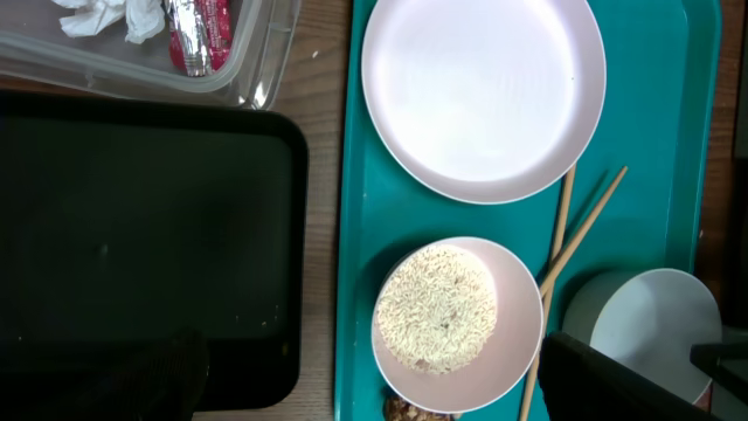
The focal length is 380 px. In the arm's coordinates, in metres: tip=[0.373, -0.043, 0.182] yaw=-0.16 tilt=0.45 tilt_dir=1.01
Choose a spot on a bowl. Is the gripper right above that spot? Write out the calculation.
Bowl: at (456, 392)
Where the gripper would land: (326, 245)
Offset right in the image ≈ 0.089 m
Offset up in the image ≈ -0.101 m
Image right, in the arm's axes = (cos(yaw), sin(yaw)) = (cos(-0.16), sin(-0.16)) = (0.987, -0.159)
Image up, in the arm's axes = (-sin(yaw), cos(yaw)) = (0.159, 0.987)
Move = offset right × image right + offset up × image up = 0.089 × (0.987, -0.159) + (-0.101) × (0.159, 0.987) = (0.072, -0.114) m
New position = tip + move = (0.373, -0.043) + (0.072, -0.114) = (0.445, -0.157) m
Distance to move = √(0.072² + (-0.114)²) = 0.135 m
Lined up (within 0.02 m)? 0.135 ≥ 0.02, so no
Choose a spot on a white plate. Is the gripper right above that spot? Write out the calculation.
White plate: at (484, 68)
Where the gripper would land: (326, 245)
Offset right in the image ≈ 0.116 m
Offset up in the image ≈ 0.133 m
Image right, in the arm's axes = (cos(yaw), sin(yaw)) = (cos(-0.16), sin(-0.16)) = (0.987, -0.159)
Image up, in the arm's axes = (-sin(yaw), cos(yaw)) = (0.159, 0.987)
Move = offset right × image right + offset up × image up = 0.116 × (0.987, -0.159) + 0.133 × (0.159, 0.987) = (0.136, 0.113) m
New position = tip + move = (0.373, -0.043) + (0.136, 0.113) = (0.509, 0.070) m
Distance to move = √(0.136² + 0.113²) = 0.177 m
Lined up (within 0.02 m)? 0.177 ≥ 0.02, so no
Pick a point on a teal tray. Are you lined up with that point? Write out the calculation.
Teal tray: at (660, 33)
Where the gripper would land: (326, 245)
Offset right in the image ≈ 0.277 m
Offset up in the image ≈ 0.176 m
Image right, in the arm's axes = (cos(yaw), sin(yaw)) = (cos(-0.16), sin(-0.16)) = (0.987, -0.159)
Image up, in the arm's axes = (-sin(yaw), cos(yaw)) = (0.159, 0.987)
Move = offset right × image right + offset up × image up = 0.277 × (0.987, -0.159) + 0.176 × (0.159, 0.987) = (0.301, 0.130) m
New position = tip + move = (0.373, -0.043) + (0.301, 0.130) = (0.674, 0.087) m
Distance to move = √(0.301² + 0.130²) = 0.328 m
Lined up (within 0.02 m)? 0.328 ≥ 0.02, so no
